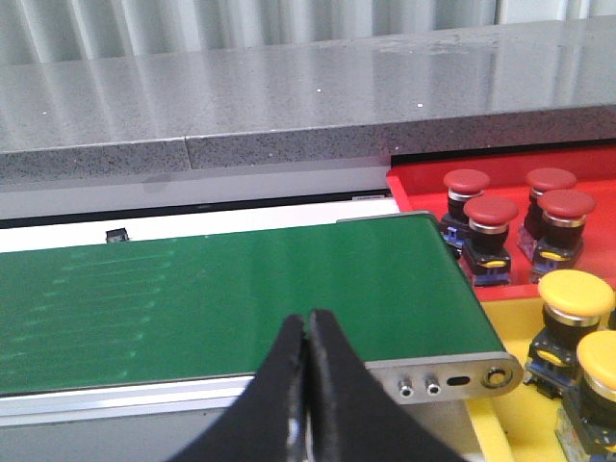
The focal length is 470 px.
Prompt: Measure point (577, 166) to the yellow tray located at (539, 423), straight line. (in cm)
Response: 35.0 centimeters

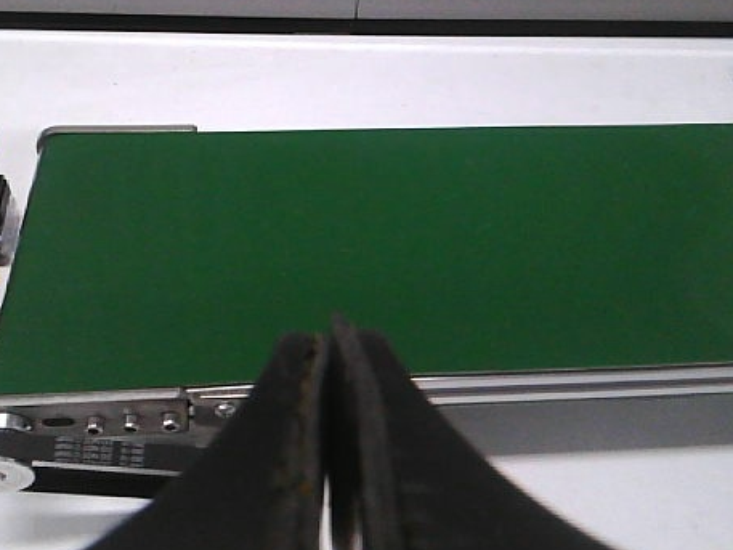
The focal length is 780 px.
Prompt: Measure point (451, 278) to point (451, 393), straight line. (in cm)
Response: 5.3 centimeters

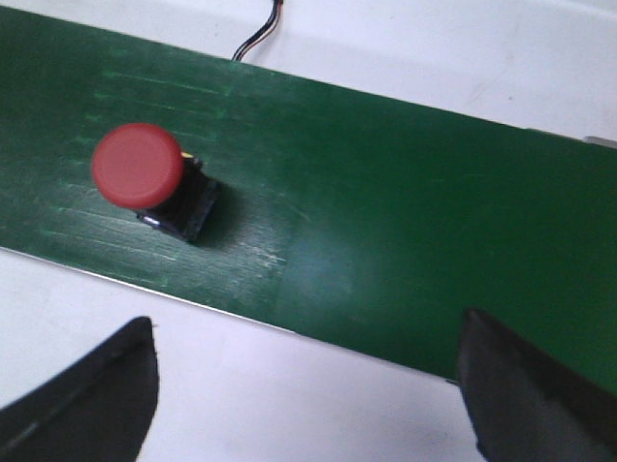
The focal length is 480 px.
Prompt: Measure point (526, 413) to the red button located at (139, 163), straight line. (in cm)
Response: 16.3 centimeters

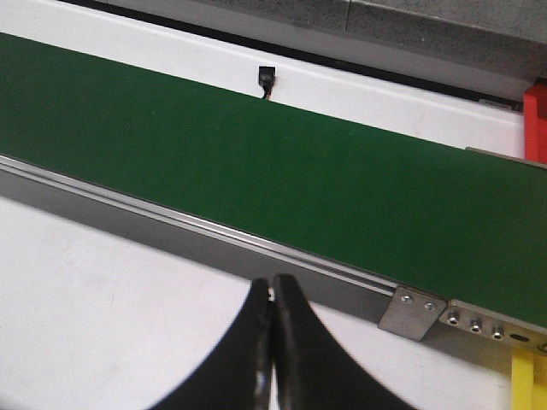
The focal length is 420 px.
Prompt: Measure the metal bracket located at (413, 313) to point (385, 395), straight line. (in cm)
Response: 25.7 centimeters

